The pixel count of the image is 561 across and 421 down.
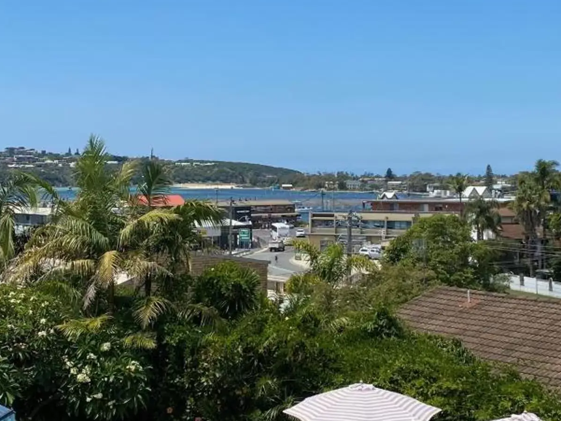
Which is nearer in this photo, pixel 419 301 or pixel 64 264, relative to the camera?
pixel 64 264

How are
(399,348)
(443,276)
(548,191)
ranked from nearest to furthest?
(399,348) < (443,276) < (548,191)

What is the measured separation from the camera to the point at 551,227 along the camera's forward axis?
6964 cm

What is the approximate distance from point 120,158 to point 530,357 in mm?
9227

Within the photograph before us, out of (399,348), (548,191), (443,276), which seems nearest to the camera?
(399,348)

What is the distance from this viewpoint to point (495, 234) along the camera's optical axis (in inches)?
2791

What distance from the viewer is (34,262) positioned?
17.1 metres

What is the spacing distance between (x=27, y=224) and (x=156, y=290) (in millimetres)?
9644

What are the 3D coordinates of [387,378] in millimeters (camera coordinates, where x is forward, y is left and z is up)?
(13766, -1558, -2445)

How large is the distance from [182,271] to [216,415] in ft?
9.49

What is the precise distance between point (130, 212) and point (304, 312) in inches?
153

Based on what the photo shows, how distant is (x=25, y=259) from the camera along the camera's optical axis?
1729cm

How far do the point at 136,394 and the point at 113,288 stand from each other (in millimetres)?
2183

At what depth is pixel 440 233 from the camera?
51989 mm

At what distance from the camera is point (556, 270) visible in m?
63.7

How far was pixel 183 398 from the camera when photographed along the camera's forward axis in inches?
613

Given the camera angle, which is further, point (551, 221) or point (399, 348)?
point (551, 221)

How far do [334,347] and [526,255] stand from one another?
180ft

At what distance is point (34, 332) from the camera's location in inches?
601

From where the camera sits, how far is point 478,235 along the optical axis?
68.5 meters

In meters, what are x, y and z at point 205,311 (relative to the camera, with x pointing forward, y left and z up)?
(16.43, 1.32, -1.76)

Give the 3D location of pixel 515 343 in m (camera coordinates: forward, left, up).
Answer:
(17.14, -4.28, -2.41)
